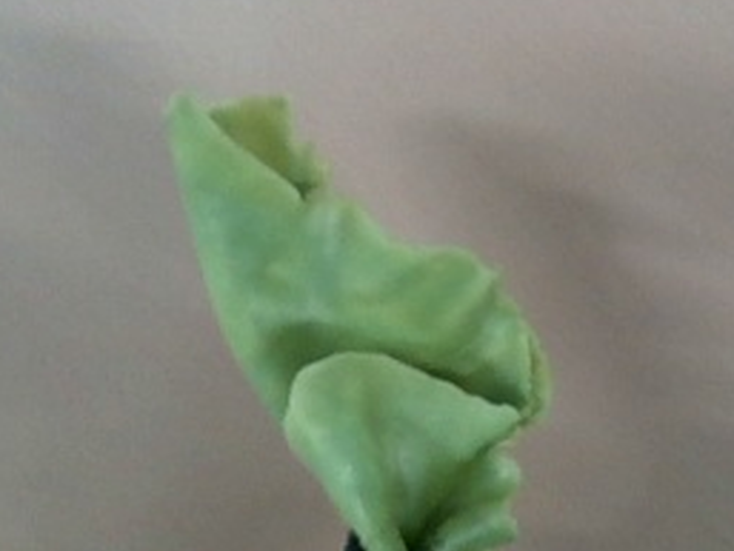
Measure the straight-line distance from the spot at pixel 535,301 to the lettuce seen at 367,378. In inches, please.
Just about 3.7 inches.

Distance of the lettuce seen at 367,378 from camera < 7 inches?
Yes.

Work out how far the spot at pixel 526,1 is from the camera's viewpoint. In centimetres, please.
Close to 21.6 centimetres.

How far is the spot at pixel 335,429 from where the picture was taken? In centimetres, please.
That's 14.2 centimetres.

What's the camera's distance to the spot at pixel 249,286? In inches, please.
Around 5.9 inches.

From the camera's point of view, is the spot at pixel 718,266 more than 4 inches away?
Yes.

